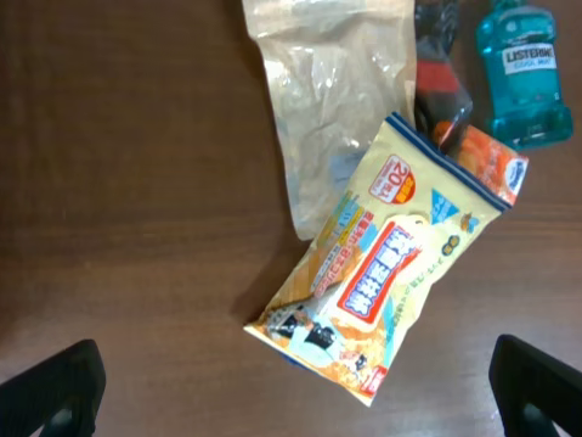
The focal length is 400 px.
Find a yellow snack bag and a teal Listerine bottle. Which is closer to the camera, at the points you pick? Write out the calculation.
Yellow snack bag: at (416, 208), depth ≈ 32.8 cm
Teal Listerine bottle: at (530, 123), depth ≈ 37.8 cm
Depths: 32.8 < 37.8
Closer: yellow snack bag
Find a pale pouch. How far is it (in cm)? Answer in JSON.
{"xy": [335, 43], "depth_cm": 34.7}
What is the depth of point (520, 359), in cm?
8.3
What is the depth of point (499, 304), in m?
0.401
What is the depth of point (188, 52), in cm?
35.4
